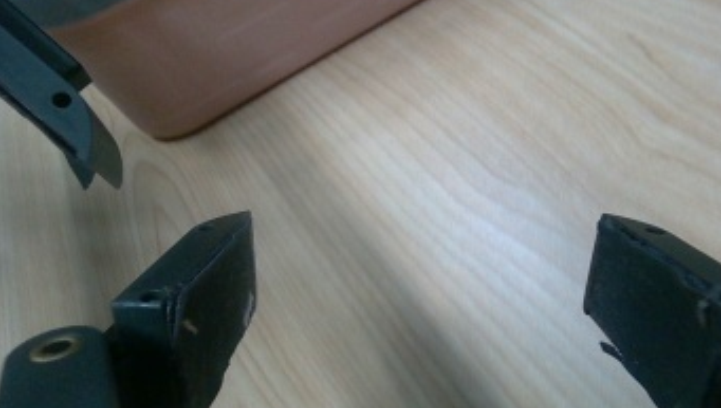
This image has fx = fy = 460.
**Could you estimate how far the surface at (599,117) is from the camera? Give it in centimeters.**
Close to 18.8 centimeters.

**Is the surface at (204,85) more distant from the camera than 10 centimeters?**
Yes

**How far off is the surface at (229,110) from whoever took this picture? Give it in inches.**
Looks like 9.8 inches.

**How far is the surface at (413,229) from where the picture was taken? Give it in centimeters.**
Estimated at 17.9 centimeters.

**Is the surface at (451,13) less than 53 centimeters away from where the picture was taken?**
Yes

